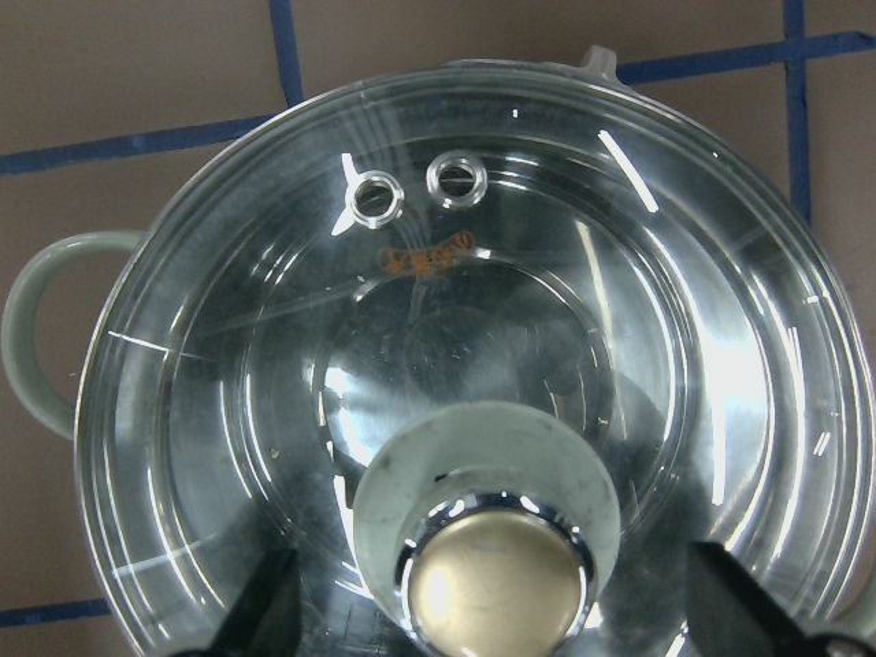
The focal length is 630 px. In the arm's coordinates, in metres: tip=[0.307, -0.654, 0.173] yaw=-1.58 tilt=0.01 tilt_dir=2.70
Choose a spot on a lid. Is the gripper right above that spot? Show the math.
Lid: pixel (671, 348)
Spot straight below the gripper: (489, 561)
Gap right in the picture ≈ 0.083 m
Gap up in the picture ≈ 0.039 m
Picture right, in the arm's axes = (cos(yaw), sin(yaw)) = (cos(-1.58), sin(-1.58)) = (-0.009, -1.000)
Picture up, in the arm's axes = (-sin(yaw), cos(yaw)) = (1.000, -0.009)
Move = gap right * picture right + gap up * picture up = 0.083 * (-0.009, -1.000) + 0.039 * (1.000, -0.009) = (0.038, -0.083) m
New position = tip + move = (0.307, -0.654) + (0.038, -0.083) = (0.345, -0.737) m
Length of the move = sqrt(0.038^2 + (-0.083)^2) = 0.091 m
Lined up (within 0.02 m)? 0.091 >= 0.02, so no
